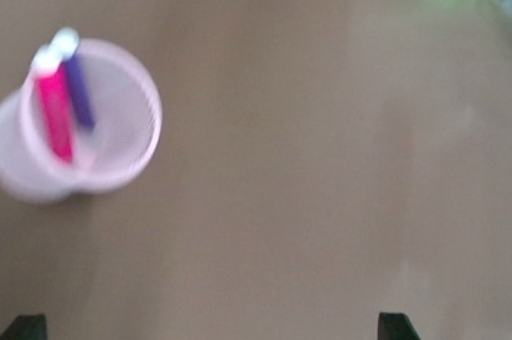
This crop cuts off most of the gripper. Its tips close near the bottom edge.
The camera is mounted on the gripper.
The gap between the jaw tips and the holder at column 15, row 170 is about 265mm.
